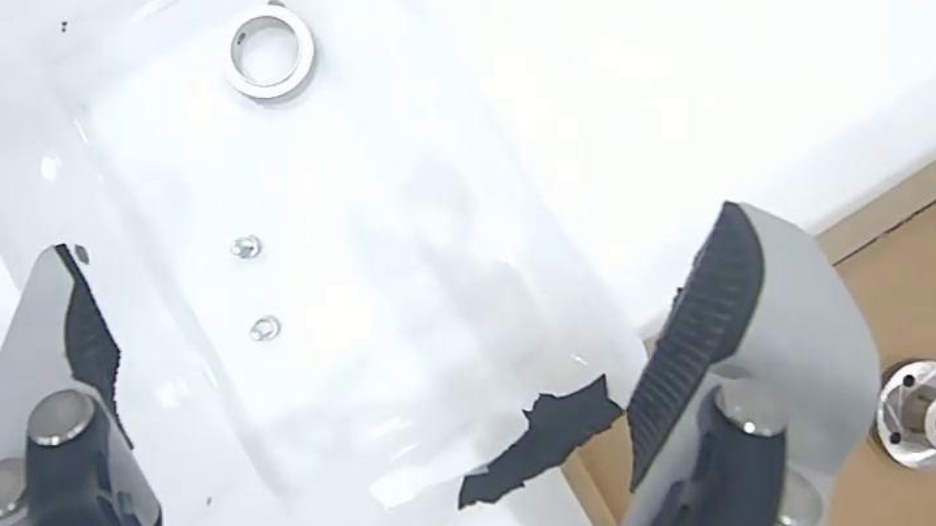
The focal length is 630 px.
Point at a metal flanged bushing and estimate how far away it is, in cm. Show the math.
Location: (928, 423)
Edges: (927, 360), (927, 469)
Size in the image = 469 - 360 = 109 px
Actual size ≈ 5.4 cm
Distance from the camera = focal length * actual size / size in the image = 630 * 5.4 / 109 = 31.2 cm
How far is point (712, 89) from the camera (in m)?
0.338
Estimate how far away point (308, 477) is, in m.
0.328
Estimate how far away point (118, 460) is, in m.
0.080
